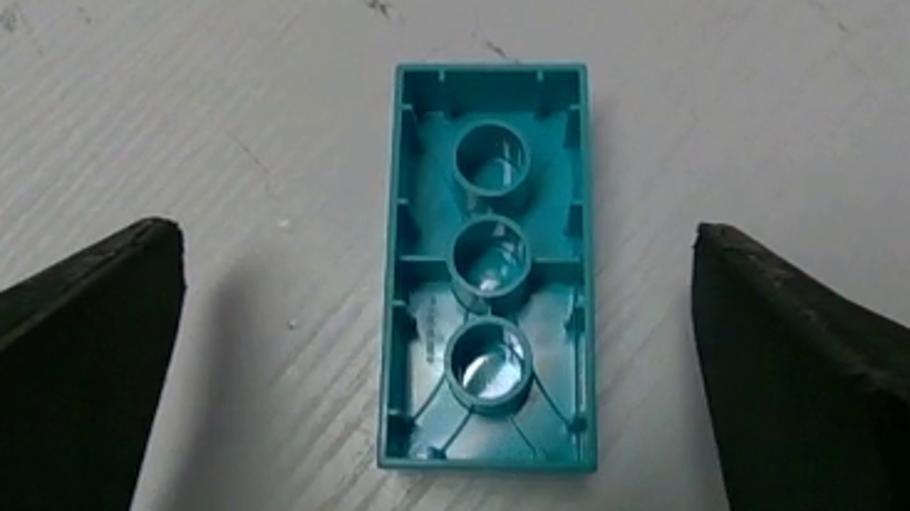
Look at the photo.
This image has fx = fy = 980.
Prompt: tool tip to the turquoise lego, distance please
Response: About 0.015 meters.

